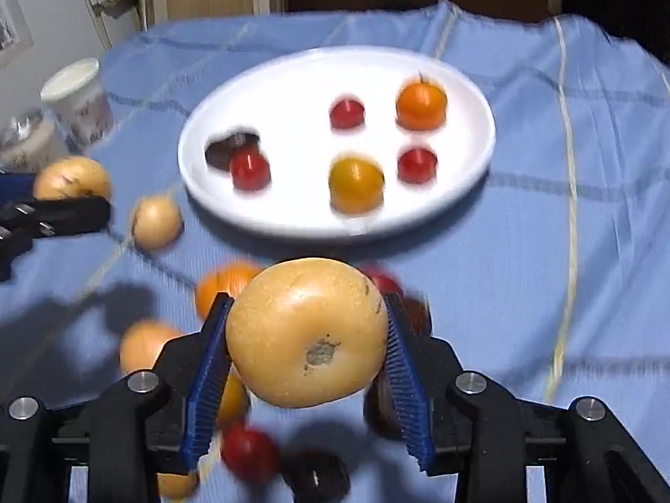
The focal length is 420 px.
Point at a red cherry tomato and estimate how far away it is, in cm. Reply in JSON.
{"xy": [247, 167], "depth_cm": 30.2}
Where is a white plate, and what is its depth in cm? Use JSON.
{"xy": [285, 96], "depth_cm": 41.2}
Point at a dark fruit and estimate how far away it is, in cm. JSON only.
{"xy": [319, 481], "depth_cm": 14.7}
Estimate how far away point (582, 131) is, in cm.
32.4
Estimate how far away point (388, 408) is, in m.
0.174
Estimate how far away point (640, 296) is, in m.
0.196
